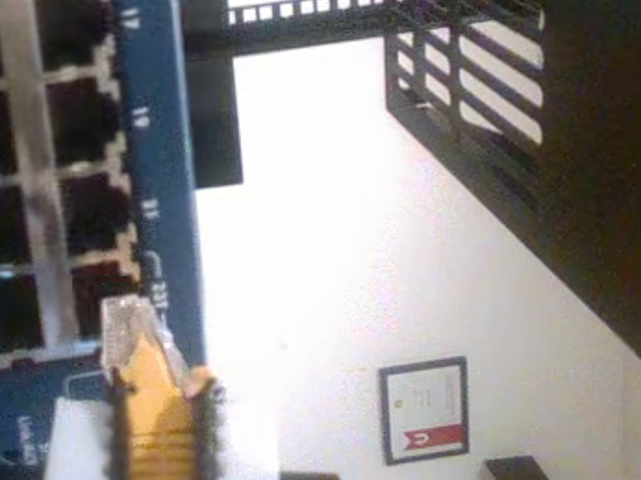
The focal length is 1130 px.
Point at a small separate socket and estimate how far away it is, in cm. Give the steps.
Location: (84, 115)
Edges: (81, 80), (90, 161)
Apparent size = √((90 - 81)² + (161 - 80)²) = 81 px
Physical size ≈ 1.2 cm
Depth = focal length × physical size / apparent size = 1130 × 1.2 / 81 = 16.7 cm
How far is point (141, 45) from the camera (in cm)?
15.4
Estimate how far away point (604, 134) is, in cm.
37.0
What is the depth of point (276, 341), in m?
3.880
